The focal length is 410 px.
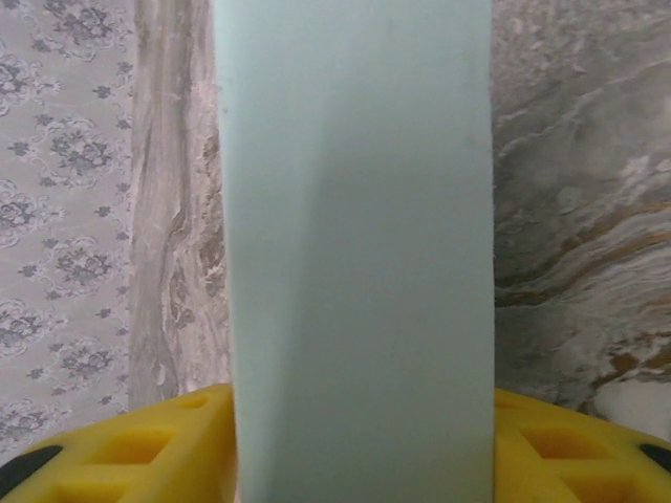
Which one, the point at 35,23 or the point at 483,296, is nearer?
the point at 483,296

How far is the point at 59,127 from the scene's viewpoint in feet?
1.210

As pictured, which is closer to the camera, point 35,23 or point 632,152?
point 632,152

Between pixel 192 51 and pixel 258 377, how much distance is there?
0.863ft

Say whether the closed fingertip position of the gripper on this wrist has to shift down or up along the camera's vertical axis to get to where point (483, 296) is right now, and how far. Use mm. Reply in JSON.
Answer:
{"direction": "up", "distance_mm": 28}

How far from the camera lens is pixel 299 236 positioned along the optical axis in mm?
61

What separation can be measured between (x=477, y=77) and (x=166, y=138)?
0.297 m

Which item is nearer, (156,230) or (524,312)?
(524,312)

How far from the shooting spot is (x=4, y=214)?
0.364 meters

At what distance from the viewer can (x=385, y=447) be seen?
0.064 metres

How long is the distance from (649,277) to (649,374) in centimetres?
2.3

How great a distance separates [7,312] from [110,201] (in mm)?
141

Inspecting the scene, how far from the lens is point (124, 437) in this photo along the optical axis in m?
0.070

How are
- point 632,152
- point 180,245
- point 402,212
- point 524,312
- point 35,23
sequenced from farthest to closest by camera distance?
1. point 35,23
2. point 180,245
3. point 524,312
4. point 632,152
5. point 402,212

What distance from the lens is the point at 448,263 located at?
0.062m

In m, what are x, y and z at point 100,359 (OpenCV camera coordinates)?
(-0.274, 0.123, 0.464)

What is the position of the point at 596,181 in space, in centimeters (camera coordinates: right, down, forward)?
(6.2, -1.7, 9.9)

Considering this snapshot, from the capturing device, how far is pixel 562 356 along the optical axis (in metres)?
0.108

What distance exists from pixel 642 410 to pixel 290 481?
85 millimetres

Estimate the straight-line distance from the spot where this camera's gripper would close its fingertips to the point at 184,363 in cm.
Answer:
26.2

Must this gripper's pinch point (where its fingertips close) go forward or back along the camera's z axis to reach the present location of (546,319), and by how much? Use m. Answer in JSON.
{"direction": "forward", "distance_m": 0.017}

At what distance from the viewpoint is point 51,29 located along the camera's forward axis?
343mm

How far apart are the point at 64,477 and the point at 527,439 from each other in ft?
0.232

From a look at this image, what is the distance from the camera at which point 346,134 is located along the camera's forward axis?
60 mm

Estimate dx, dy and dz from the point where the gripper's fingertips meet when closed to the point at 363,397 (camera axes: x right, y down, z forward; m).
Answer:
(0.002, -0.013, -0.030)

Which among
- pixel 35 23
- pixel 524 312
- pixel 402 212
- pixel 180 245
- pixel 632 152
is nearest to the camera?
pixel 402 212

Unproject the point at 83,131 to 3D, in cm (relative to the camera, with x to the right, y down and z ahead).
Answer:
(-24.1, -11.3, 38.2)
